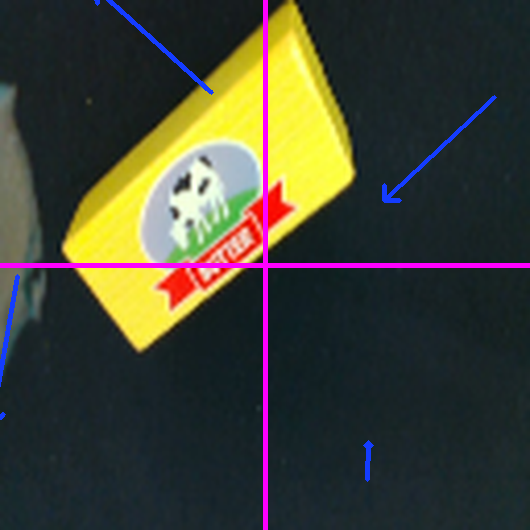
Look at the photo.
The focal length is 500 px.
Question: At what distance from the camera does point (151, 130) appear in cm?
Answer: 14

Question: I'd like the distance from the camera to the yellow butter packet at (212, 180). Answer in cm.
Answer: 13

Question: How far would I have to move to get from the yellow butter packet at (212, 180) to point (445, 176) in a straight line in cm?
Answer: 7

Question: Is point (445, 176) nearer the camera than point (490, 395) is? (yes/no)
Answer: yes

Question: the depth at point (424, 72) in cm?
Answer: 13

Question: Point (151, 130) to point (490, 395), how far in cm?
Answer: 13

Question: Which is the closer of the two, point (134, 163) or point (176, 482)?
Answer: point (134, 163)

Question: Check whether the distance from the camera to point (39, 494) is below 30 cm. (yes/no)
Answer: yes

